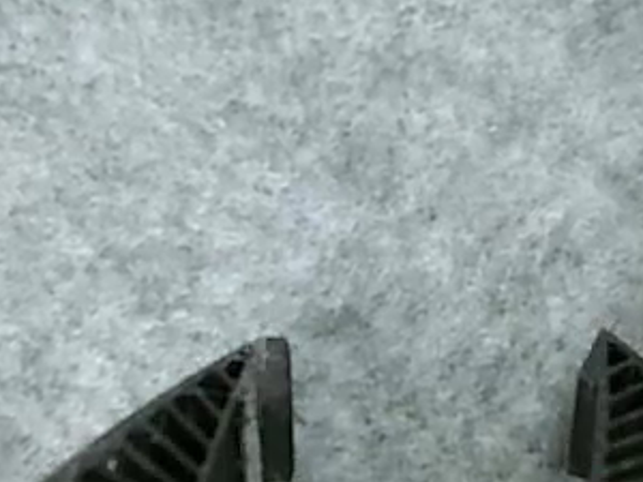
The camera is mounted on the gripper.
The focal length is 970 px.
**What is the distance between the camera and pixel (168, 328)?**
12.9 cm.

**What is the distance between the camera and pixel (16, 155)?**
12.8 cm.

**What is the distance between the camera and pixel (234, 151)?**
12.7 cm.

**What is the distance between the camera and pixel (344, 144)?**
12.7 cm.

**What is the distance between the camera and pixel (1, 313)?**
12.9 cm.

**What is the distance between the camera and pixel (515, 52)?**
12.5 cm.

